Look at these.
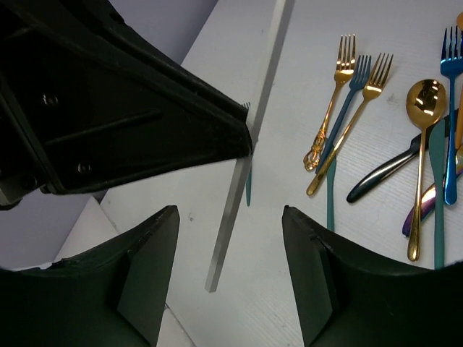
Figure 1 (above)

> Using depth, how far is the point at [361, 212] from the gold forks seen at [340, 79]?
19.8 centimetres.
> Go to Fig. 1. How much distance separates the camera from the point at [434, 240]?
29.1 centimetres.
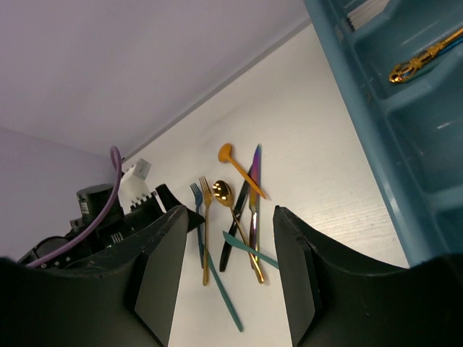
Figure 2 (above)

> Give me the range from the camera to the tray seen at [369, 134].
28.6 centimetres.
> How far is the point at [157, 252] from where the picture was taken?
9.4 centimetres.
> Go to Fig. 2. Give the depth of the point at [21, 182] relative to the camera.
78.7 centimetres.
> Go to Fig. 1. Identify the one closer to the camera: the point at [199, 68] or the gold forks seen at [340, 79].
The gold forks seen at [340, 79].
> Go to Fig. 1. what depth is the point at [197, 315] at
43.2 centimetres.
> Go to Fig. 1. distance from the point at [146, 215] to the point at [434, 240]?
47.3 centimetres.
